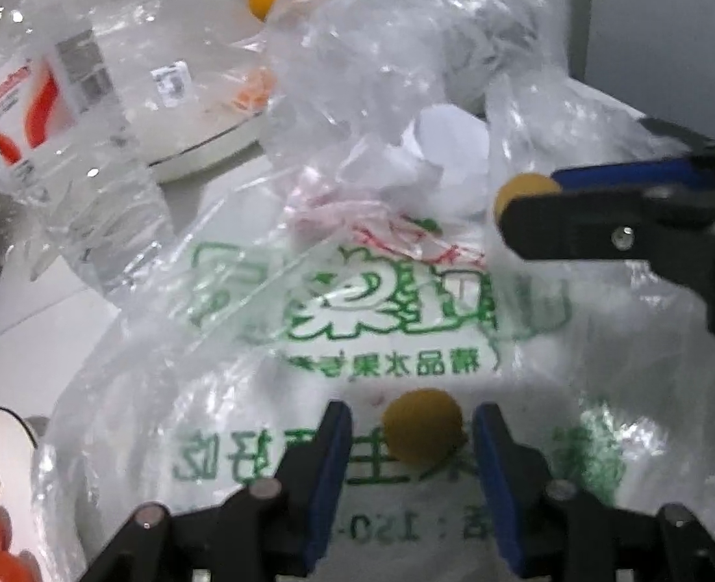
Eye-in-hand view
The depth at the surface at (152, 346) is 14.4 centimeters.
In this image, the depth of the surface at (712, 346) is roughly 11.1 centimeters.
In camera coordinates, the surface at (458, 64) has a depth of 16.1 centimeters.
Along the camera's viewing axis, the surface at (567, 183) is 11.7 centimeters out.
